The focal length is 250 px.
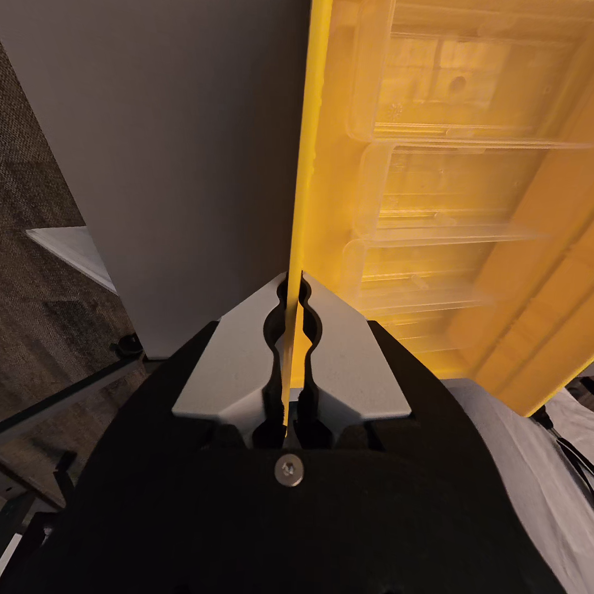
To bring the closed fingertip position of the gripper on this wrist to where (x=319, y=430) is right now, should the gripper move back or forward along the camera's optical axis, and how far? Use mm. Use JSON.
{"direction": "forward", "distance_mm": 138}

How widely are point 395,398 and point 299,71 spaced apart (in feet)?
0.58

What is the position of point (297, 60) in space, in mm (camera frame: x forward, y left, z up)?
(141, 0, 134)

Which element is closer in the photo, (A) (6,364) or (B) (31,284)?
(B) (31,284)

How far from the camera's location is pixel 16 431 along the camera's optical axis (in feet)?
2.76

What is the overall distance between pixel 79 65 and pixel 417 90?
0.628 feet

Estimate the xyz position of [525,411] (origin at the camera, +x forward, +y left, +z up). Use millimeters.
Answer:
(220, -201, -101)

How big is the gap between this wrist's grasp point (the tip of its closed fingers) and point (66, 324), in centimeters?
136.5

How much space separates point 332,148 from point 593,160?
6.96 inches

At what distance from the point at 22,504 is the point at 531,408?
158.2 centimetres

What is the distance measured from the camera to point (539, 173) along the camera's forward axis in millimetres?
195

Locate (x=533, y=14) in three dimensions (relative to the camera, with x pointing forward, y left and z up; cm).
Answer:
(13.8, -13.0, 15.6)

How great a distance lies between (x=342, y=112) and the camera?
0.506 feet

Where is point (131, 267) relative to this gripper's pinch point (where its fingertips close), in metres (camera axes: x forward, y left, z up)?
(0.049, 0.133, 0.009)

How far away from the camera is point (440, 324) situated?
267 millimetres

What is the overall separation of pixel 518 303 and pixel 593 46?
17.2 centimetres

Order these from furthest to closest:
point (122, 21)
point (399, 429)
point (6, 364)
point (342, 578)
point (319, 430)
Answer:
point (6, 364) > point (319, 430) > point (122, 21) > point (399, 429) > point (342, 578)

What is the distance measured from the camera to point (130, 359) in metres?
1.08

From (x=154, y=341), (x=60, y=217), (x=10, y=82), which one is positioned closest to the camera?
(x=154, y=341)

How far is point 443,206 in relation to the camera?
201mm

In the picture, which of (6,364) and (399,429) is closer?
(399,429)

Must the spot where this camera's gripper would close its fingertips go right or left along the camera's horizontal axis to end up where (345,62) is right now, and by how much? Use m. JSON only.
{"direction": "right", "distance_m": 0.028}

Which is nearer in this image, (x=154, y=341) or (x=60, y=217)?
(x=154, y=341)

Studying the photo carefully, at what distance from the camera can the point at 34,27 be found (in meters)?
0.12

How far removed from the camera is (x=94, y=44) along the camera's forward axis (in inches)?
5.07

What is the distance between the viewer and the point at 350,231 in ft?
0.65

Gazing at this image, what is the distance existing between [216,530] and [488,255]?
28.3cm
